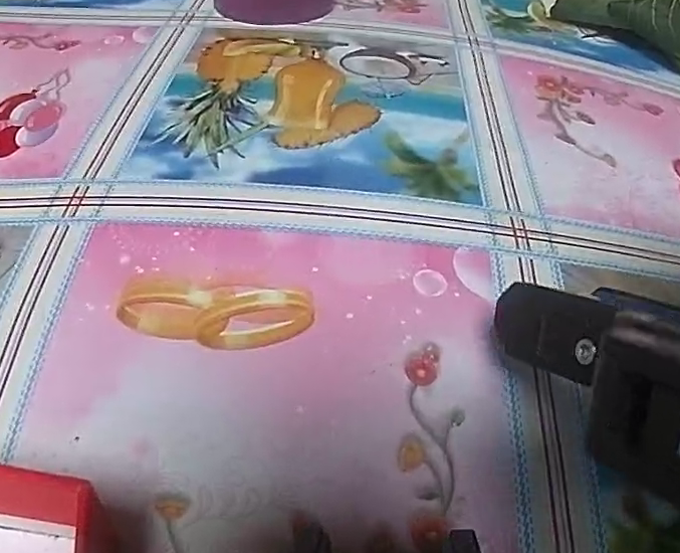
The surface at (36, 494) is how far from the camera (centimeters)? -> 10.0 centimeters, roughly.
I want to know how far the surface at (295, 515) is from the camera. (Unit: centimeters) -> About 12.9 centimeters from the camera.
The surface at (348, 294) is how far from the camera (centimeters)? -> Roughly 17.3 centimeters from the viewpoint.
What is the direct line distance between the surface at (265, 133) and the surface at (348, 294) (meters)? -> 0.083 meters or so.
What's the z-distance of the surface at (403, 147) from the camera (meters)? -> 0.225 meters.
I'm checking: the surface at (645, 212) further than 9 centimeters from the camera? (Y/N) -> Y
